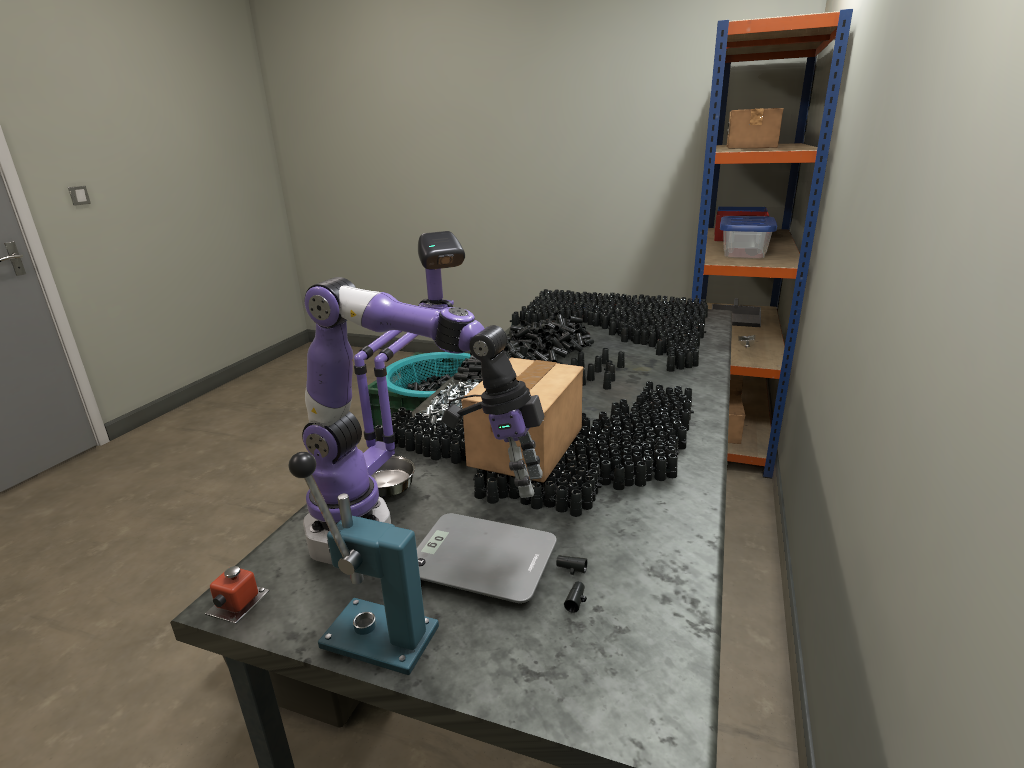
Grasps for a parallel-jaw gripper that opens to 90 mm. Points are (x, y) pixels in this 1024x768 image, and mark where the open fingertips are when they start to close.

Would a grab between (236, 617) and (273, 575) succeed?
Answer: No

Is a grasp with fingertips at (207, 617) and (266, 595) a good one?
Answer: No

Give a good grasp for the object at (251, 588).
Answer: [[203, 596], [259, 575]]

